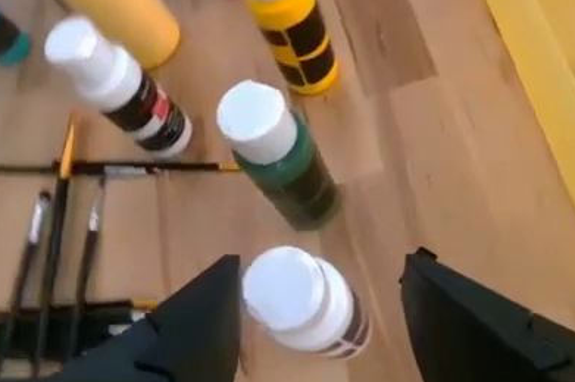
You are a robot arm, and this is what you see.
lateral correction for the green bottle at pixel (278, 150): left
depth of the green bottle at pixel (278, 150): 18 centimeters
